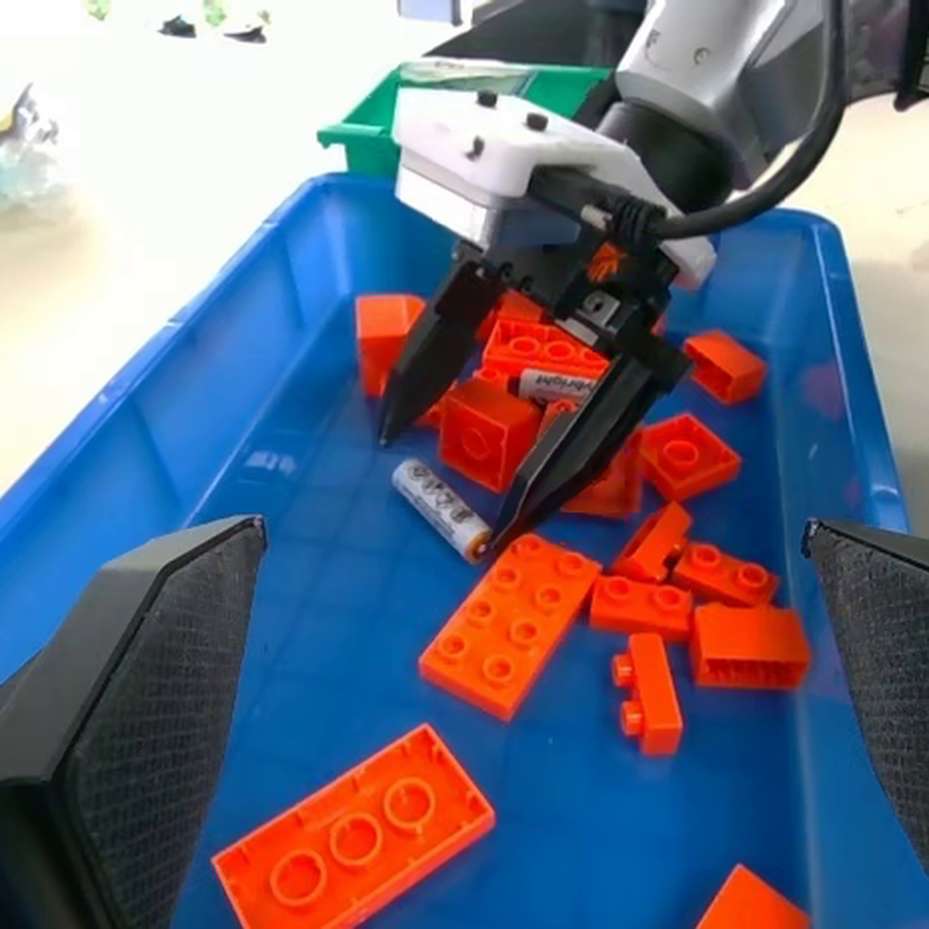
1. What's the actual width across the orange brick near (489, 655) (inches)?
roughly 1.1 in
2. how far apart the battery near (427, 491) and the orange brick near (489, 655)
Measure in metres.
roughly 0.069 m
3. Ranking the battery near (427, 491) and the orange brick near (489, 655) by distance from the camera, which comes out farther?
the battery
